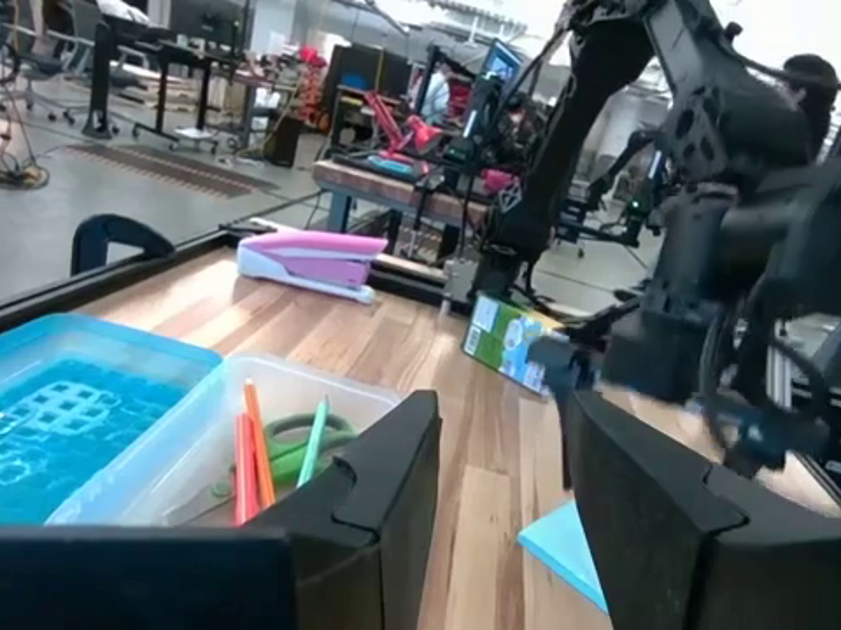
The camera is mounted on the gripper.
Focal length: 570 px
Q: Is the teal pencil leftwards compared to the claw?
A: yes
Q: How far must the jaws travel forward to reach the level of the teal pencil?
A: 0.270 m more.
